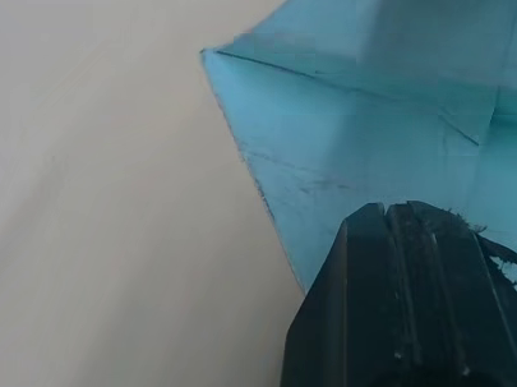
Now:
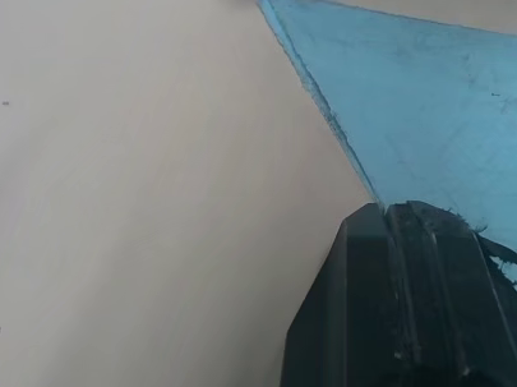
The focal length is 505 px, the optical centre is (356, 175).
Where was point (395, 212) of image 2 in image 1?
on the gripper
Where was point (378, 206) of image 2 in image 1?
on the gripper
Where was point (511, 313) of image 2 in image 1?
on the gripper
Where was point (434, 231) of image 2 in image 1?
on the gripper
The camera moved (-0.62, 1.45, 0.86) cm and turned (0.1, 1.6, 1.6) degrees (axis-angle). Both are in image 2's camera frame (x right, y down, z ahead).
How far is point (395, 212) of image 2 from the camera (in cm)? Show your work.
Same point in image 1: it moves with the camera, so can't triangulate
Depth by eye ≈ 8.0 cm
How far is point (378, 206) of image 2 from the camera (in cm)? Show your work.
Same point in image 1: it moves with the camera, so can't triangulate
Depth by eye ≈ 8.5 cm
